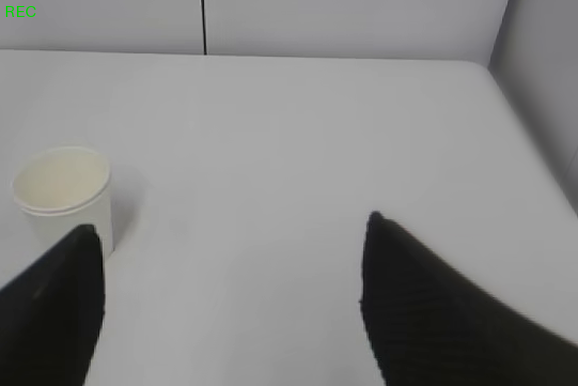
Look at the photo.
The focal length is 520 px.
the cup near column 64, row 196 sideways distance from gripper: left 13.7 centimeters
